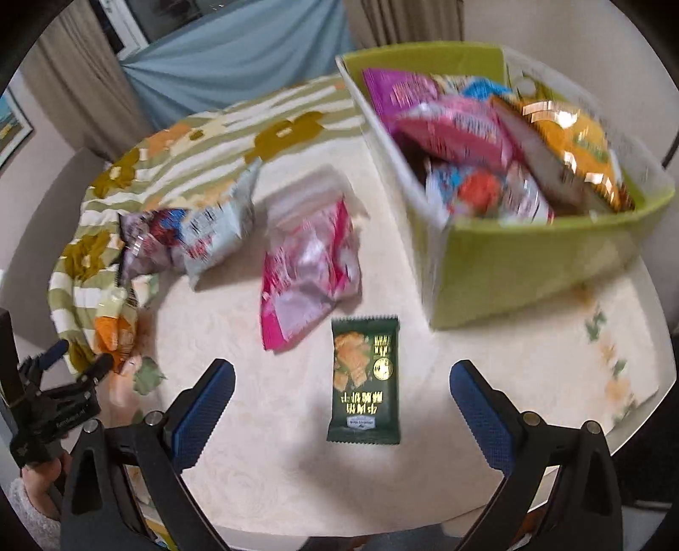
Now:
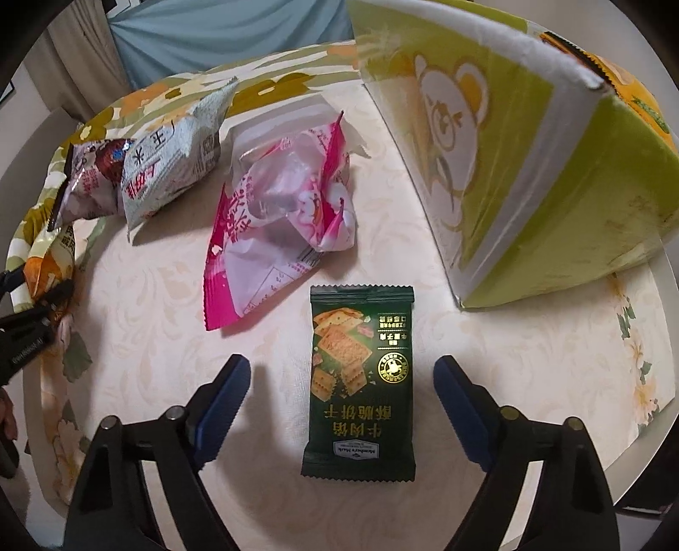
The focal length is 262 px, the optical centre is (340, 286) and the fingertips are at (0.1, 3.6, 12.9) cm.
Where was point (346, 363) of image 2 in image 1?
[354, 367]
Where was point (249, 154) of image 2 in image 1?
[281, 226]
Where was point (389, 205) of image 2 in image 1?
[383, 256]
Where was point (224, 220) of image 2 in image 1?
[269, 274]
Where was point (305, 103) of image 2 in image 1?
[317, 176]
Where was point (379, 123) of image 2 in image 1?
[378, 183]
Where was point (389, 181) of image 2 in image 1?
[383, 236]
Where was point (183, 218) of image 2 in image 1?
[235, 270]
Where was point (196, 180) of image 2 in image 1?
[243, 243]
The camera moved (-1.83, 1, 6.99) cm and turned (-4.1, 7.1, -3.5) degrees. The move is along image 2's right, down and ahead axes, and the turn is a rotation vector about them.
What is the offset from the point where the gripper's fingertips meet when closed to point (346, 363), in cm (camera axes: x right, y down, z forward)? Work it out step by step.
Match in image 1: (354, 367)
Lens distortion: small
Without the rotation = (354, 367) rotated by (4.1, -7.1, 3.5) degrees = (317, 347)
Disparity in x = 317 - 346 = -29 px
Pixels from centre = 317 - 340 = -23 px
Depth = (focal length * move right - pixels from centre * move ahead) / disparity = (262 * (-1.83) - (-23) * 6.99) / (-29) = (-479.46 - (-160.77)) / (-29) = -318.69 / (-29) = 11.0 cm
Right of the camera = (x - centre x) * depth / focal length = (346 - 340) * 11.0 / 262 = 0.3 cm
Down from the camera = (y - centre y) * depth / focal length = (363 - 286) * 11.0 / 262 = 3.2 cm
Offset = (right, down, depth) - fingertips = (0.3, 3.2, 11.0) - (0.1, 3.6, 12.9) = (0.2, -0.4, -1.9) cm
Between the fingers? yes
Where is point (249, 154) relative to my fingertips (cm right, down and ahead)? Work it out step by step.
Match in image 1: (281, 226)
Lens distortion: too large to triangulate
Depth ~ 15.0 cm
Right of the camera ~ -6.1 cm
Down from the camera ~ -8.7 cm
Offset = (right, down, depth) - fingertips = (-6.1, -8.7, 15.0) - (0.1, 3.6, 12.9) = (-6.2, -12.3, 2.1) cm
Between the fingers? no
